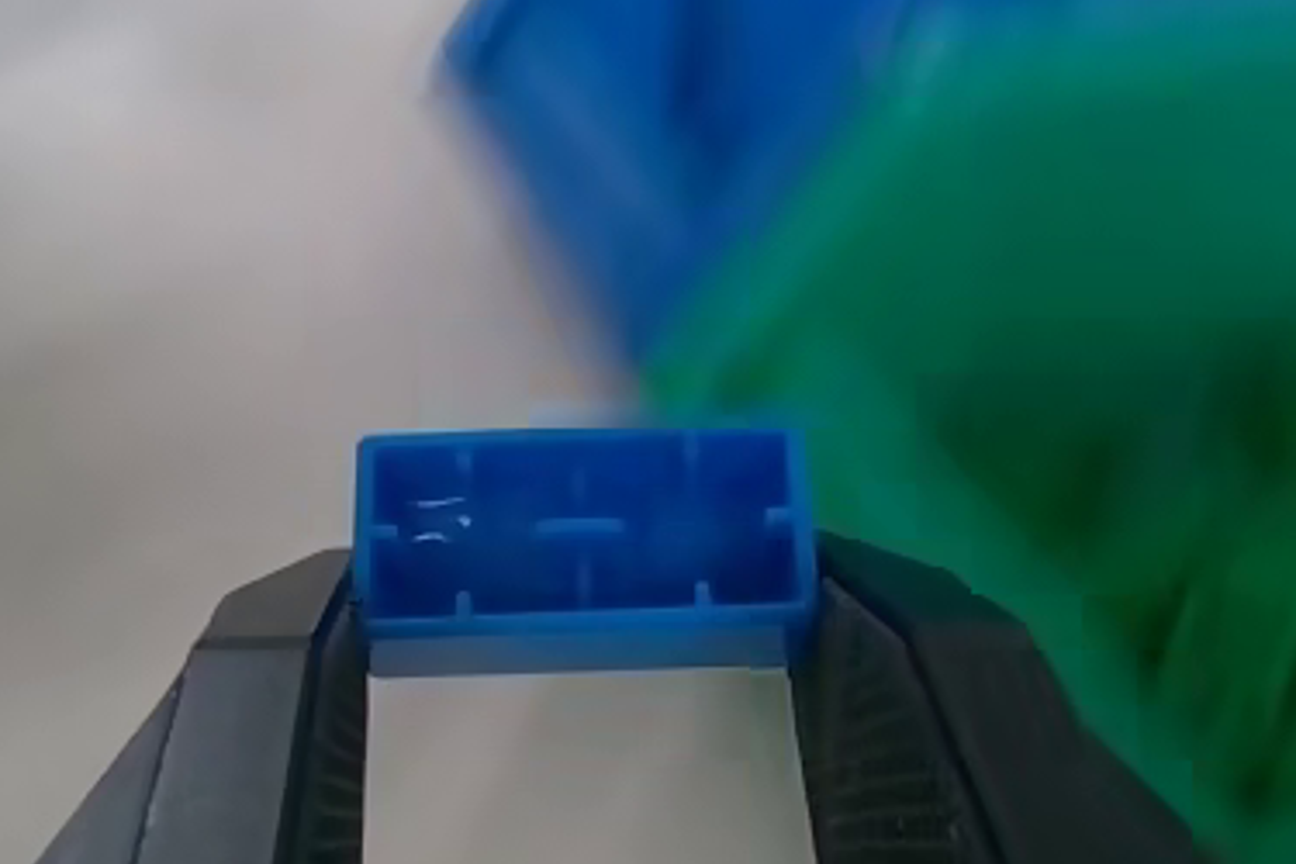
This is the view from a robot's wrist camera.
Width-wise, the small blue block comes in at 1.7 cm.
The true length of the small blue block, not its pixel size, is 3.2 cm.
